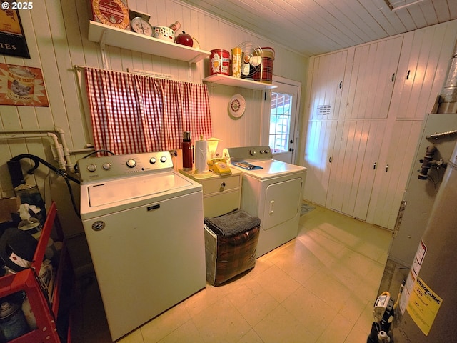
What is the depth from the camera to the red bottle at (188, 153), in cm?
181.7
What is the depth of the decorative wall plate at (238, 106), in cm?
243.6
